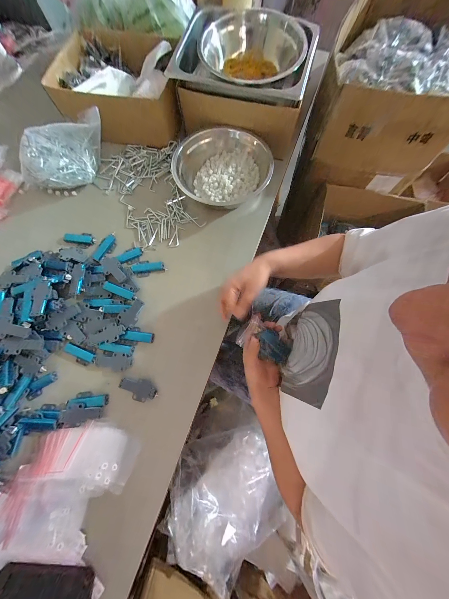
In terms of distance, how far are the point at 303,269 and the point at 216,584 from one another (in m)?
0.925

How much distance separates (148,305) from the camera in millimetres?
470

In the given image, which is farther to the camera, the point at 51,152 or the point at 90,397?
the point at 51,152

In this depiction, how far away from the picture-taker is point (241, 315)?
0.370 metres

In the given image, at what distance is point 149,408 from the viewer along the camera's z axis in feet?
1.358

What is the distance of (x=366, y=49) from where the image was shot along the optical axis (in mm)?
509

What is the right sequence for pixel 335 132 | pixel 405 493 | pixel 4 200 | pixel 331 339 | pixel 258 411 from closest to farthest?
pixel 405 493 < pixel 331 339 < pixel 258 411 < pixel 335 132 < pixel 4 200

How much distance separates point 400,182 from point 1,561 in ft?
4.066

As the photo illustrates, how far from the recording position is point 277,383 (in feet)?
1.266

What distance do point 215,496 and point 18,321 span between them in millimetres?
746

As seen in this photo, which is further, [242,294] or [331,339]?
[242,294]

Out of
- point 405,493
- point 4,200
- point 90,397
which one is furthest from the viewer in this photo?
point 4,200

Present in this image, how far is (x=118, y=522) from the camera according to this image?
358 mm

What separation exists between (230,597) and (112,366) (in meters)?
0.768

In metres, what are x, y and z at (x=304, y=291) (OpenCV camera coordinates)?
(0.301, -0.028, 0.725)

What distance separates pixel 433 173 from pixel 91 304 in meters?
1.427

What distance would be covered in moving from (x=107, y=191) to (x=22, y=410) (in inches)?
22.41

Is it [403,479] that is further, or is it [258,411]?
[258,411]

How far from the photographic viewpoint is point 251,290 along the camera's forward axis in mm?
369

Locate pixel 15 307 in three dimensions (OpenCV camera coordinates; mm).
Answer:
(-456, 18, 422)

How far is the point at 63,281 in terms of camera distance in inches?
17.37

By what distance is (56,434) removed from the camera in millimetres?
388

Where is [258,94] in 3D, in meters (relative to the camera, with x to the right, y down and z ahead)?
(0.077, -0.465, 0.439)
